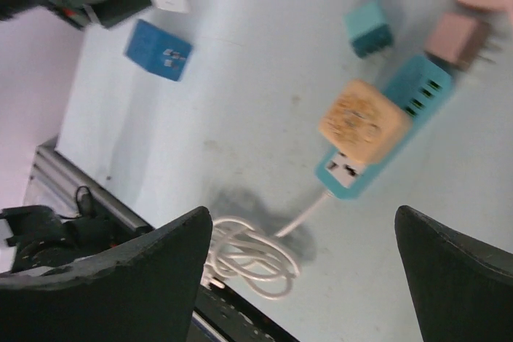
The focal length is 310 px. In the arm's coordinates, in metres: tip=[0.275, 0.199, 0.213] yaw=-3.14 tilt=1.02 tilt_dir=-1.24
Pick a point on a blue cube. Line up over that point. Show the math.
Blue cube: at (158, 51)
Where the gripper would land: (396, 200)
Error right in the picture: about -0.304 m
Error up in the picture: about 0.204 m
Picture right, in the arm's axes = (cos(yaw), sin(yaw)) = (cos(-3.14), sin(-3.14)) = (-1.000, -0.002)
Picture up, in the arm's axes = (-sin(yaw), cos(yaw)) = (0.002, -1.000)
Move = error right * picture right + error up * picture up = -0.304 * (-1.000, -0.002) + 0.204 * (0.002, -1.000) = (0.304, -0.203) m
New position = tip + move = (0.275, 0.199) + (0.304, -0.203) = (0.579, -0.004) m
Distance to move = sqrt(0.304^2 + (-0.203)^2) = 0.366 m
Lined up already (within 0.02 m)? 0.366 >= 0.02, so no
